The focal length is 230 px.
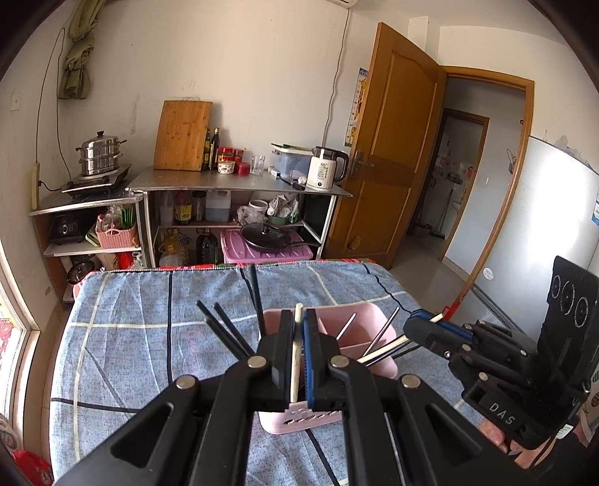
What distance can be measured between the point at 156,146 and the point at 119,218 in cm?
51.0

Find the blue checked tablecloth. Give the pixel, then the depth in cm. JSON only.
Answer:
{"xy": [150, 337], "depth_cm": 30.5}

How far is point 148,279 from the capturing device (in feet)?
1.34

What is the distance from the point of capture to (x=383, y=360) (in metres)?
0.25

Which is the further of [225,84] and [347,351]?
[225,84]

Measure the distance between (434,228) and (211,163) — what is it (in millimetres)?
3647

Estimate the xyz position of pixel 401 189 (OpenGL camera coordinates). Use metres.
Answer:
(0.818, 0.525, -1.600)

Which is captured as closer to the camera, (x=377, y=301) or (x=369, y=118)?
(x=377, y=301)

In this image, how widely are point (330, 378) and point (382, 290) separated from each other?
0.52 metres

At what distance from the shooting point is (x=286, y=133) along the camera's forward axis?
139.8cm

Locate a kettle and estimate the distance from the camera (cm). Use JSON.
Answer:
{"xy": [326, 172], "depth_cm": 117.4}

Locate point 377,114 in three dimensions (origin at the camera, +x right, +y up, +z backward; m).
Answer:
(0.510, 0.895, -1.181)

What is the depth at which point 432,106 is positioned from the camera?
126.0 centimetres

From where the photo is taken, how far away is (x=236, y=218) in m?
1.46

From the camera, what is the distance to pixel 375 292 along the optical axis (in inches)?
21.15

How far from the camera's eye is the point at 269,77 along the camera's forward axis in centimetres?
113.9

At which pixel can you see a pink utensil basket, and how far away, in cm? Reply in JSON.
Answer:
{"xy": [365, 329], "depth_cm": 27.7}

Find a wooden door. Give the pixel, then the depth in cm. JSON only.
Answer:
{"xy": [389, 145], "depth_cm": 134.0}

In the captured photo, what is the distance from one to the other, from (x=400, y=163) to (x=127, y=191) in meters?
1.71

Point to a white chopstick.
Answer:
(296, 359)

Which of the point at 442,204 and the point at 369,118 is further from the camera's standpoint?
the point at 442,204

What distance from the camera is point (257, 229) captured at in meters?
1.37
